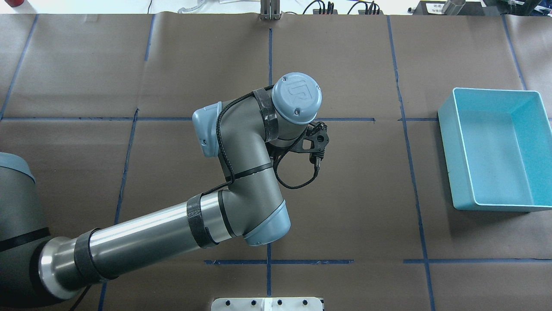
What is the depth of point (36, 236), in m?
0.455
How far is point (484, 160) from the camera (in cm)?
85.1
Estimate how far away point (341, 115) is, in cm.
90.4
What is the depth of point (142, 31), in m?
1.011
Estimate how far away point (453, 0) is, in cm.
107.6
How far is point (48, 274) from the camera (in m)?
0.422
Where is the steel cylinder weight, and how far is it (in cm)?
(451, 7), 107.6 cm
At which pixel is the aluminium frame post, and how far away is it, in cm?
(270, 10), 99.2 cm
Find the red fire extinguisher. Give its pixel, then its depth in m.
(12, 3), 1.160 m
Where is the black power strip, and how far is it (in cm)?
(315, 7), 118.3 cm
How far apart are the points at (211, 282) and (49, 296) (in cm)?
37.2
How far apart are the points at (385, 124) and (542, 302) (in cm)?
57.6
